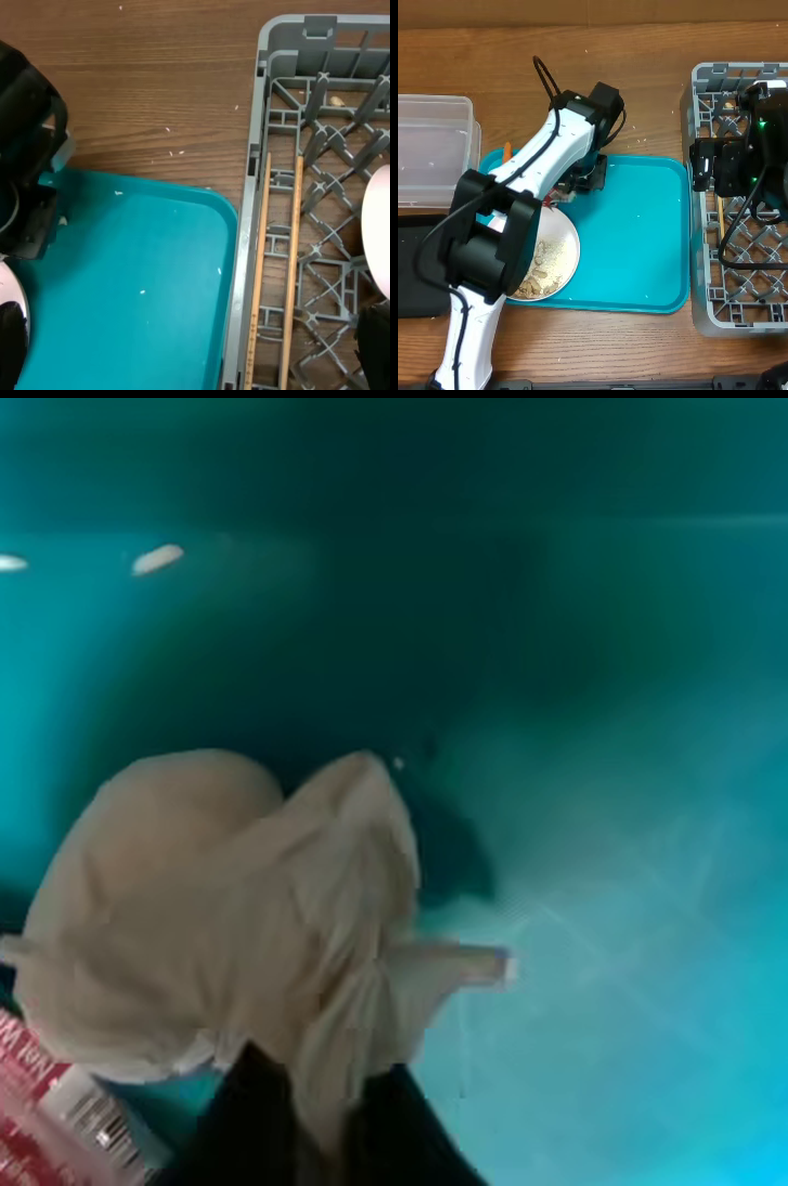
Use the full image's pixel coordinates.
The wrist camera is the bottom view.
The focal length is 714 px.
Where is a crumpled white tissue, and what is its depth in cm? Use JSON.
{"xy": [213, 913], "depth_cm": 8.5}
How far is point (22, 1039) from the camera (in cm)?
10.0
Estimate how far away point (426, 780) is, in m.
0.092
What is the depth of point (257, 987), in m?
0.084
